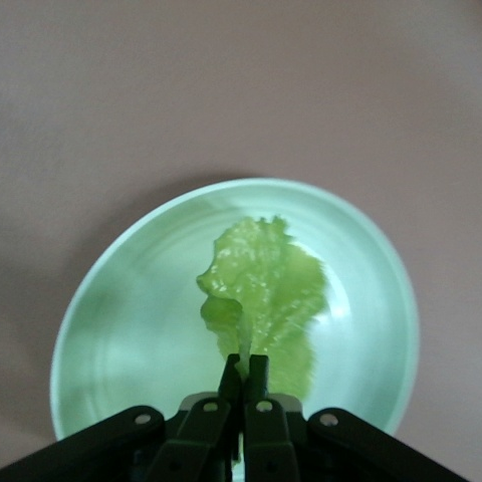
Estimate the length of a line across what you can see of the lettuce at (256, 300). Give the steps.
True size ~ 6.0 cm
Edges: (201, 290), (318, 313)
Size in the image = sqrt((318 - 201)**2 + (313 - 290)**2) = 119 px
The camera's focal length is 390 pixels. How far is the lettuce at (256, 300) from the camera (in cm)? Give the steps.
Distance from the camera = focal length * true size / size in the image = 390 * 6.0 / 119 = 19.7 cm
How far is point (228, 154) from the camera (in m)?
0.21
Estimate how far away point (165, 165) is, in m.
0.20
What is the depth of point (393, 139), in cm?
25.1
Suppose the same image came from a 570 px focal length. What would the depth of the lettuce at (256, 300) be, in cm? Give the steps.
Distance from the camera = focal length * true size / size in the image = 570 * 6.0 / 119 = 28.7 cm
